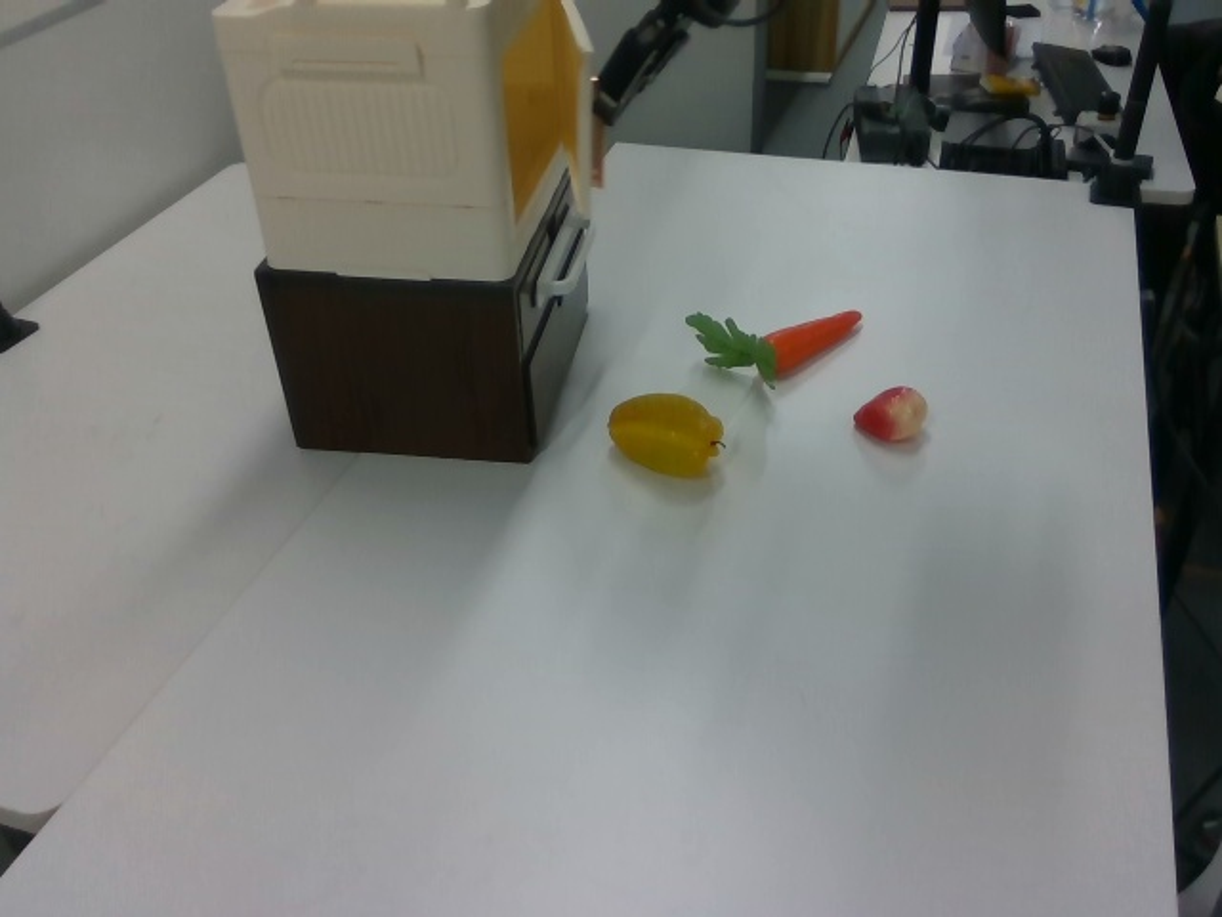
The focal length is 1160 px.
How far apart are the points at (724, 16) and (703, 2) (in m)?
0.030
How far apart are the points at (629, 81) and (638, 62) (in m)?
0.024
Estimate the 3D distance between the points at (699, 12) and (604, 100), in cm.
11.6
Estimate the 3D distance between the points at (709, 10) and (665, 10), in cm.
3.7
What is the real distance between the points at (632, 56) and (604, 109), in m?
0.073
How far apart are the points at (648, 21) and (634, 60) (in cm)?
3.4
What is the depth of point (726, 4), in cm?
97.2
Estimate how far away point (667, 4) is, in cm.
96.9
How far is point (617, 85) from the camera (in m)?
1.011
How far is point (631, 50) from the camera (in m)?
0.972
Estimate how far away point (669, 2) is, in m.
0.968
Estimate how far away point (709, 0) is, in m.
0.963
